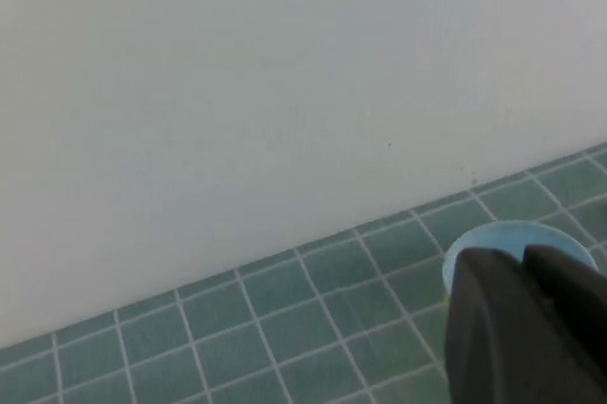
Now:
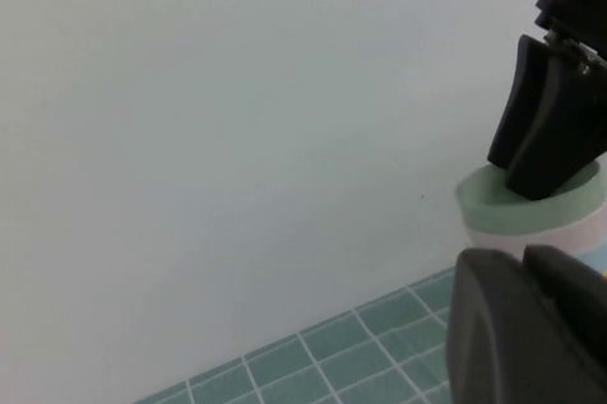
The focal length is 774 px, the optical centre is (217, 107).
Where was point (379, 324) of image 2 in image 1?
[324, 278]
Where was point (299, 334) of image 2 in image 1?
[237, 273]
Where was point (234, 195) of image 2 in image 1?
[186, 145]
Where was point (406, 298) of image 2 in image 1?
[354, 249]
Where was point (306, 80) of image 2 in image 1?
[287, 27]
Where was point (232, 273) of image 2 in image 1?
[175, 217]
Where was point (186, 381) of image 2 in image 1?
[115, 314]
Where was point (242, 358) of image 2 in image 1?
[176, 294]
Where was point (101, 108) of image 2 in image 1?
[35, 52]
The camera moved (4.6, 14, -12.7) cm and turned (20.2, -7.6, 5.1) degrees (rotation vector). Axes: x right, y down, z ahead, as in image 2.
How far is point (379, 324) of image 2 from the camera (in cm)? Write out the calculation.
In image 1: (324, 278)
Lens distortion: small
Corrected for the turn = (324, 278) rotated by (-20.2, 7.6, -5.1) degrees = (490, 596)
Disparity in y = 596 - 324 = 272 px
Pixels from centre = 596 - 107 = 489 px
Depth = (focal length * move down - pixels from centre * move ahead) / disparity = (774 * 14 - 489 * (-12.7)) / 272 = (10836 - (-6210.3)) / 272 = 17046.3 / 272 = 62.7 cm
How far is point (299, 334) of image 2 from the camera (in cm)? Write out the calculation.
In image 1: (237, 273)
Lens distortion: small
Corrected for the turn = (237, 273) rotated by (-20.2, 7.6, -5.1) degrees = (384, 594)
Disparity in y = 594 - 334 = 260 px
Pixels from centre = 594 - 107 = 487 px
Depth = (focal length * move down - pixels from centre * move ahead) / disparity = (774 * 14 - 487 * (-12.7)) / 260 = (10836 - (-6184.9)) / 260 = 17020.9 / 260 = 65.5 cm
